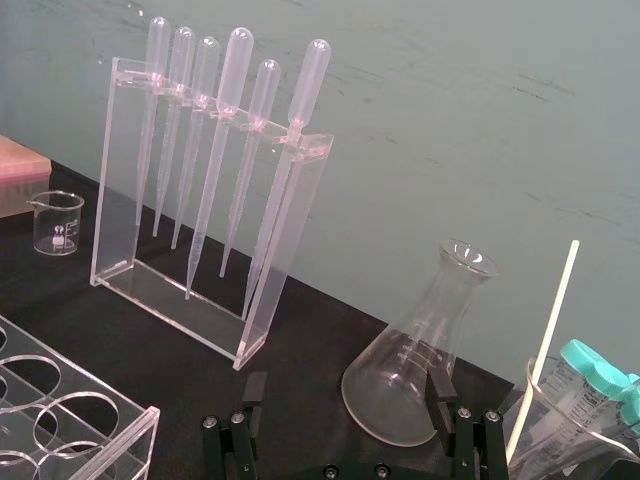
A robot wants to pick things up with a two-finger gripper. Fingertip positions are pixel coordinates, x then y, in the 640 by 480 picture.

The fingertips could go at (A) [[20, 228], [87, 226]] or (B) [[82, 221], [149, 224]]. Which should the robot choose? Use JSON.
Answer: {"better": "A", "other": "finger_hits_object"}

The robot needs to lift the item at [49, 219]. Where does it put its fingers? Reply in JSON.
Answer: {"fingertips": [[14, 227], [94, 229]]}

